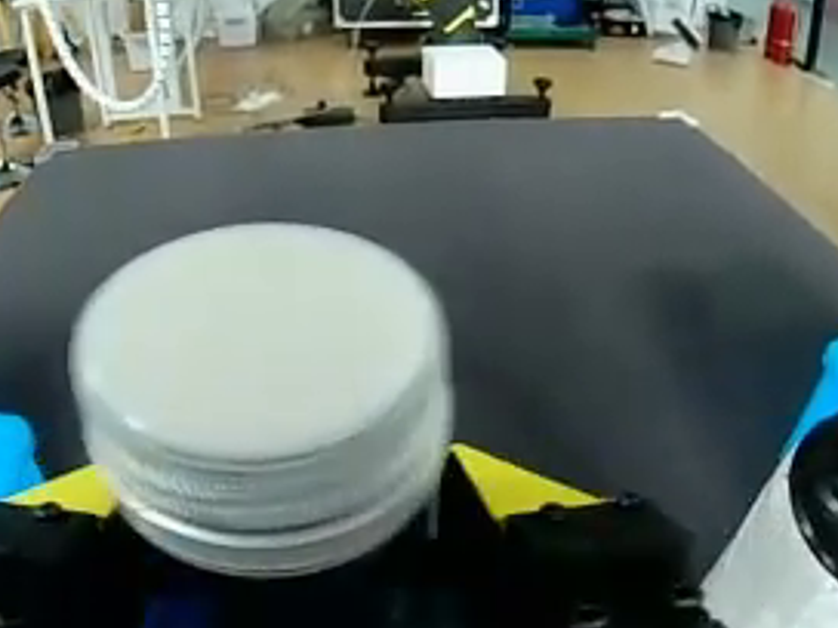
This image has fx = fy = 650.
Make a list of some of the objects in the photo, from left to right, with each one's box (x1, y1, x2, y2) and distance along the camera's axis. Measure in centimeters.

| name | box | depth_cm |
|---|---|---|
| white box | [422, 43, 508, 99] | 242.2 |
| red fire extinguisher | [764, 0, 798, 65] | 343.3 |

